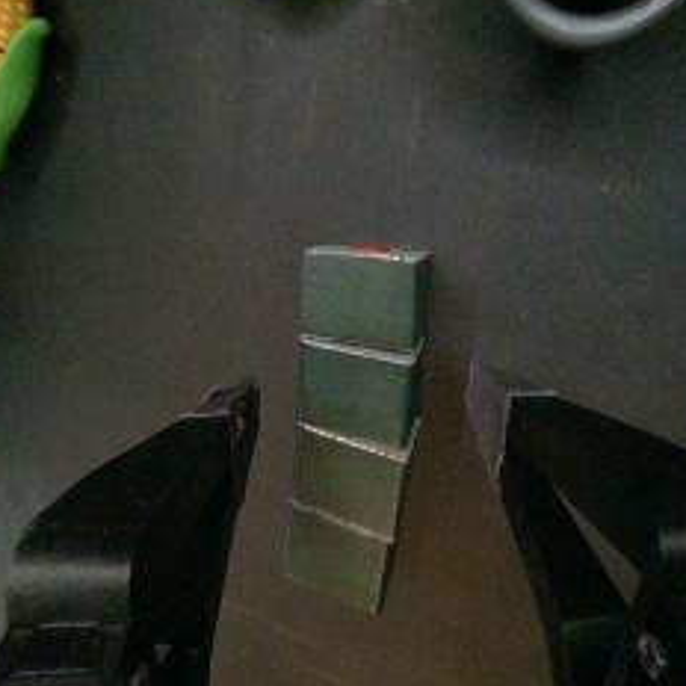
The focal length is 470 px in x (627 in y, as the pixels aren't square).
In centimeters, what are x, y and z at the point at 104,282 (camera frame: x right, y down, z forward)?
(-11.0, -2.1, 21.3)

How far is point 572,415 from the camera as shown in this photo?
10.5 centimetres

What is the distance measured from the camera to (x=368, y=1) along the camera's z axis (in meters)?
0.162

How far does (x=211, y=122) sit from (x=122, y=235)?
2.29 inches

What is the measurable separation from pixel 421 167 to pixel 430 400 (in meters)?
0.064

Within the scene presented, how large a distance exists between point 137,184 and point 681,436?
0.719 ft

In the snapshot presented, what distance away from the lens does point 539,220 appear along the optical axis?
155 millimetres

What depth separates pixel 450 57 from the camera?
0.518ft

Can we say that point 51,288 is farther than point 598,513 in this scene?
Yes

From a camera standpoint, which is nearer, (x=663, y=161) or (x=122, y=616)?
(x=122, y=616)

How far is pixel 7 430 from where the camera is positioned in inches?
9.69

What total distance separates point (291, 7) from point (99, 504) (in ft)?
0.486

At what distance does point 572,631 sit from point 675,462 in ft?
0.120

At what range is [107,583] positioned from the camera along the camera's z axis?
7.0 centimetres

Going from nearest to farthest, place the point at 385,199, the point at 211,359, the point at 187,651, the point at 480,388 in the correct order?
the point at 187,651 < the point at 480,388 < the point at 385,199 < the point at 211,359

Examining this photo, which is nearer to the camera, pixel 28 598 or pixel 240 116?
pixel 28 598

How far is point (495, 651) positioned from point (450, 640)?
0.017 meters

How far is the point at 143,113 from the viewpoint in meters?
0.195

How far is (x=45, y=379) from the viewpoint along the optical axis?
0.764 ft

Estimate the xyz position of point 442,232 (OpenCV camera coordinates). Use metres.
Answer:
(0.035, -0.030, 0.165)

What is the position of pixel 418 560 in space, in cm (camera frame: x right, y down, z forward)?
(3.0, 6.5, 18.5)

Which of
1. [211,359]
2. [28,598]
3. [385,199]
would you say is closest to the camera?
[28,598]

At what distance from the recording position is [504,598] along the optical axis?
17.6cm
